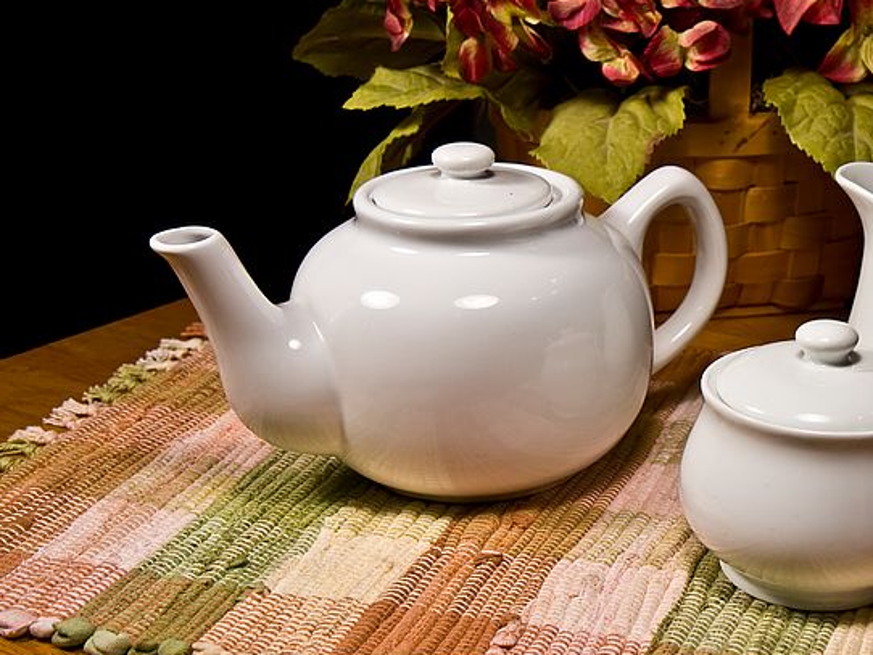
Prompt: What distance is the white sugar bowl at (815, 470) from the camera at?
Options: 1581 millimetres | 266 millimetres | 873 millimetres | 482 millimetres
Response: 873 millimetres

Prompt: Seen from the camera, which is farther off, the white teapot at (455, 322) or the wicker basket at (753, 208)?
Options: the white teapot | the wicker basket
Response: the wicker basket

